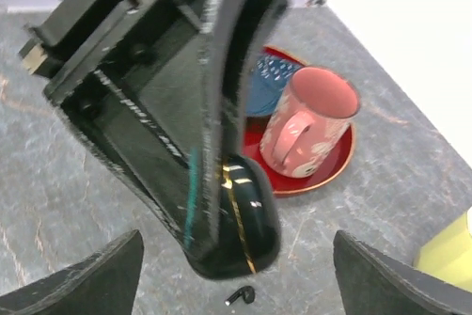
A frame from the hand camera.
1. Teleop check — nudging the hand 6 inches forward, would it still be short of the red plate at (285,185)? Write 1 for yes and 0 for no.
1
2. Distance of the pink mug from the gripper fingertips?
About 11.3 inches.
3. For alignment with the red plate, what lateral step should the arm take?
Should be 2.3 inches right.
